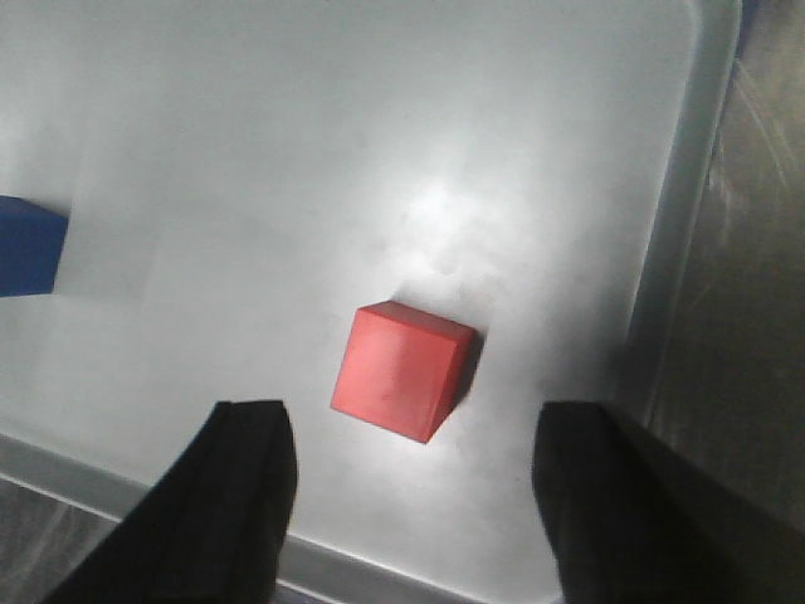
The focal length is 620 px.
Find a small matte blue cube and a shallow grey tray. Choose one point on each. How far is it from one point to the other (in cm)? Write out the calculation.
Small matte blue cube: pixel (32, 232), depth ~ 25.6 cm
Shallow grey tray: pixel (267, 169), depth ~ 24.4 cm
Offset across the image ~ 10.0 cm
Depth offset = 25.6 - 24.4 = 1.2 cm
Distance = sqrt(offset across the image**2 + depth offset**2) = sqrt(10.0**2 + 1.2**2) = 10.1 cm
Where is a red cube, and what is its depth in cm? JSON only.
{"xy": [406, 352], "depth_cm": 19.7}
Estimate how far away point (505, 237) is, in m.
0.219
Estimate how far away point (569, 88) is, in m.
0.210
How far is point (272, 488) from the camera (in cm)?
9.8
